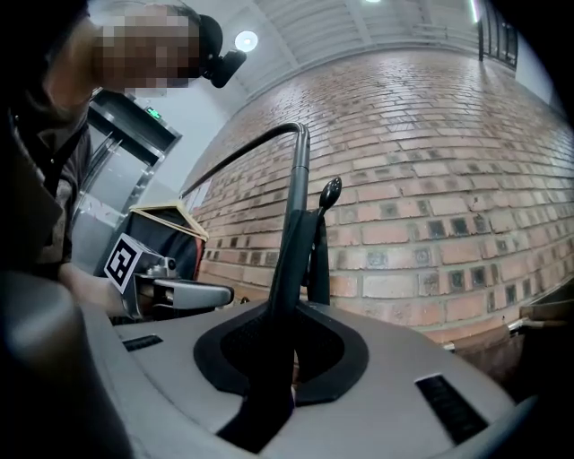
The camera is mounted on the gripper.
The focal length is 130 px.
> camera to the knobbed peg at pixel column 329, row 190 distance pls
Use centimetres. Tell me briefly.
14.5 centimetres, roughly.
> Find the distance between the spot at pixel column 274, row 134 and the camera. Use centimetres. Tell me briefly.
About 34.3 centimetres from the camera.
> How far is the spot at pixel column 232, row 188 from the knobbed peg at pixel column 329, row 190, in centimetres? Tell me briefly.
Around 80.1 centimetres.
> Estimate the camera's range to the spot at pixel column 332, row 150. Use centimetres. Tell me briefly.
Close to 50.7 centimetres.
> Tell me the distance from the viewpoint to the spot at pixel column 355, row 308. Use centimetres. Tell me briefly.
The spot at pixel column 355, row 308 sits about 26.6 centimetres away.
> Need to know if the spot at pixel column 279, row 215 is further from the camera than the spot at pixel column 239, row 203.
No.
